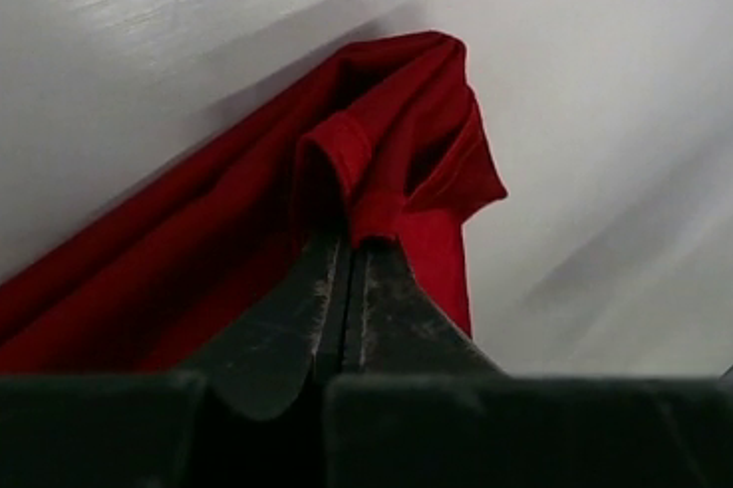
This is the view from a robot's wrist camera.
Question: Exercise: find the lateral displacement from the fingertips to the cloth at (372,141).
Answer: 0.3 cm right

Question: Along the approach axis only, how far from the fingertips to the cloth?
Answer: ~0.7 cm

